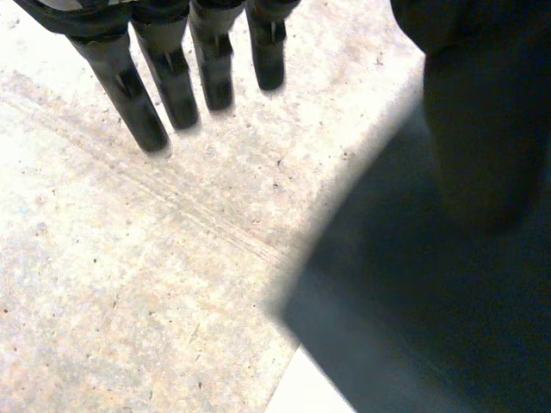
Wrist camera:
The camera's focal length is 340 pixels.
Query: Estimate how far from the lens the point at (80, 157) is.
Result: 499 mm
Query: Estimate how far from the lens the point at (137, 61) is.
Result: 543 mm
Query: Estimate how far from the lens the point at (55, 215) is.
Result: 477 mm
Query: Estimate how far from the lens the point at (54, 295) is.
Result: 458 mm
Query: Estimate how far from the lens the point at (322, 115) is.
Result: 584 mm
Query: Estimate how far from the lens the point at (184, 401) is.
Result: 463 mm
